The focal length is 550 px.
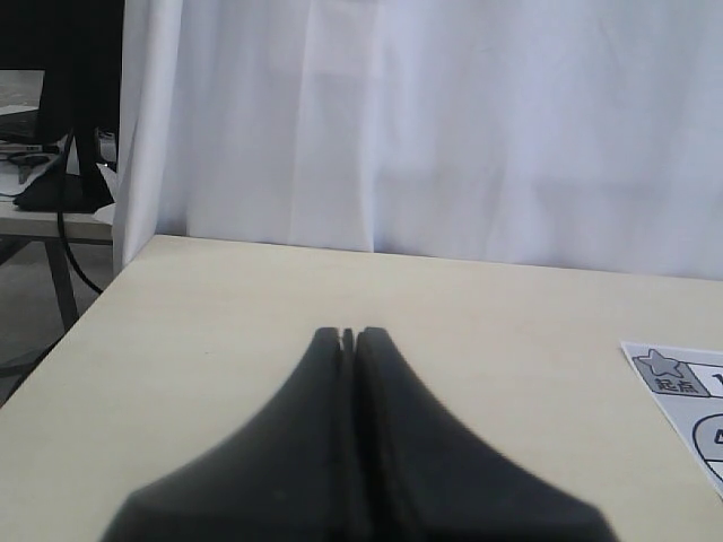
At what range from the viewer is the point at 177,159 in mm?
683

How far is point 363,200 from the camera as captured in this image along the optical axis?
680 millimetres

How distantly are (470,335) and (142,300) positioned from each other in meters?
0.33

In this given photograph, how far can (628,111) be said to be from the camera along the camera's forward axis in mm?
629

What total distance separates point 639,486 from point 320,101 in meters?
0.47

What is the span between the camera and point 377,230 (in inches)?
27.80

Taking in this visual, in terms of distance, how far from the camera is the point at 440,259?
2.316ft

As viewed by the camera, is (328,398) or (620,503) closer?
(328,398)

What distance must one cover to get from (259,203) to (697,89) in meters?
0.52

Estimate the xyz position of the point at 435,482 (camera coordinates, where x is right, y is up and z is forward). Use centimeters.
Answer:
(0.8, -2.6, 6.2)

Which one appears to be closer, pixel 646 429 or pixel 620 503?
pixel 620 503

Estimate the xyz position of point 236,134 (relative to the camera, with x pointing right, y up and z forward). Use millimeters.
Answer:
(-145, 132, 660)

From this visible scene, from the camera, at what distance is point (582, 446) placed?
40.6 centimetres

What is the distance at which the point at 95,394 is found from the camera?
17.29 inches

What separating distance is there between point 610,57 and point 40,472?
2.109ft

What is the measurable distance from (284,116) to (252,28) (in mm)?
99

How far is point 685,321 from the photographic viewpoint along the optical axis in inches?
23.41

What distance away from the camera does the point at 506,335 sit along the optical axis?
1.783ft

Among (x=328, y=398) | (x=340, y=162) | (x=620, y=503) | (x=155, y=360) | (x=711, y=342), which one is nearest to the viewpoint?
(x=328, y=398)

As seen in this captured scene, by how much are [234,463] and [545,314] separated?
56.7cm

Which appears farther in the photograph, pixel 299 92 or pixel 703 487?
pixel 299 92

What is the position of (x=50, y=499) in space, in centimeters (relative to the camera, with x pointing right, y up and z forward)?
(-19.2, -15.7, 34.8)

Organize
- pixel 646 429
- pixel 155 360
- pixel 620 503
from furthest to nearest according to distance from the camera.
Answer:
pixel 155 360 > pixel 646 429 > pixel 620 503
